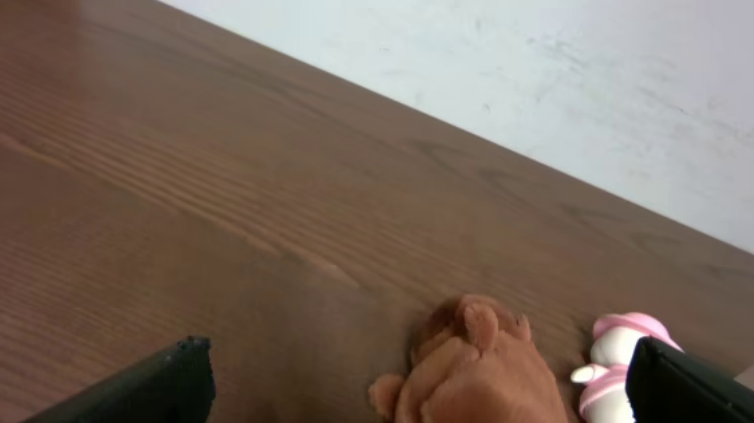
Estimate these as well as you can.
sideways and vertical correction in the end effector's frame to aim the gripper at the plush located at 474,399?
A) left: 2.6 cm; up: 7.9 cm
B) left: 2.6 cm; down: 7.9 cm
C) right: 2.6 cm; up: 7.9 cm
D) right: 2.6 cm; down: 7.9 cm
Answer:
D
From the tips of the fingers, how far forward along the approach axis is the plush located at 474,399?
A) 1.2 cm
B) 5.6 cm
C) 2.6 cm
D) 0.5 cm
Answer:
B
